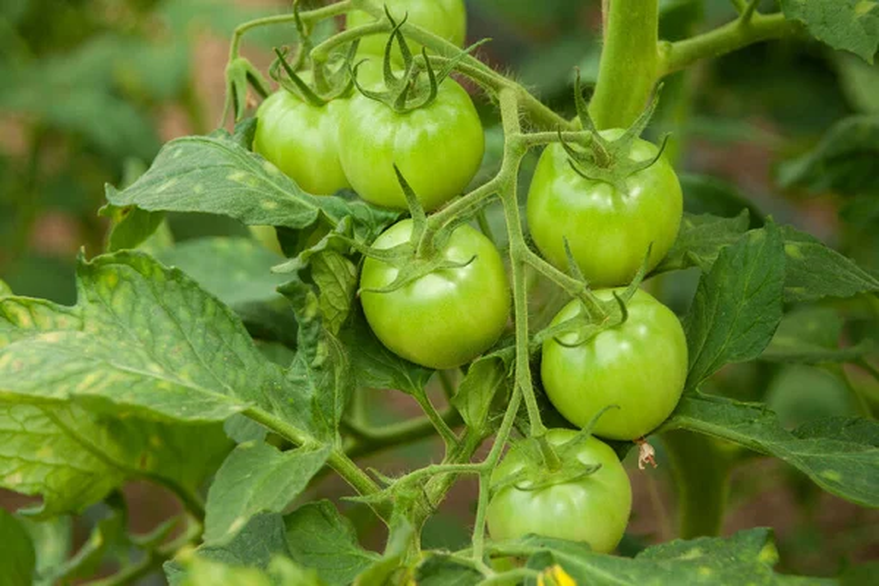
true length of the serrated leaf at (736, 305) - 7.0 cm
the green tomato at (604, 216) aperture needed - 5.9 cm
sensor-to-serrated leaf at (736, 305) distance - 63.5 cm
grip width for the green calyx at (410, 76) - 5.1 cm
the serrated leaf at (736, 305) est. width - 3.4 cm
